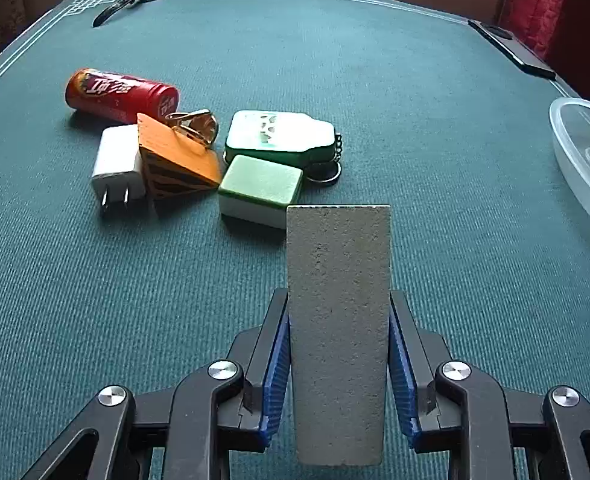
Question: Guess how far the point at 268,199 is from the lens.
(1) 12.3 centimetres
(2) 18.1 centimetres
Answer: (2) 18.1 centimetres

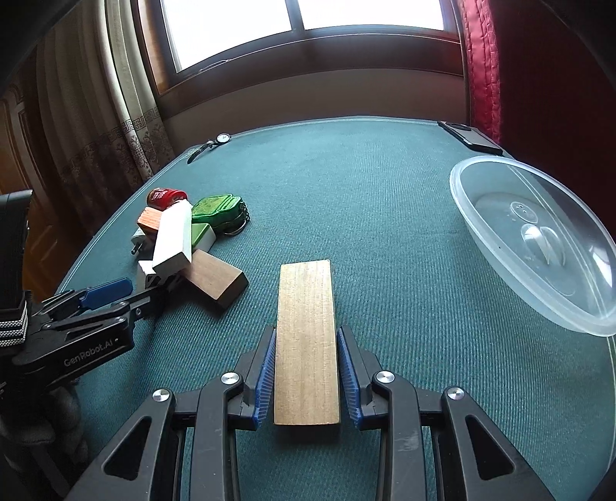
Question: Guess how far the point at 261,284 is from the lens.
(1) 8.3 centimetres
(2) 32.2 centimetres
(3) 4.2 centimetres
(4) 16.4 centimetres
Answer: (4) 16.4 centimetres

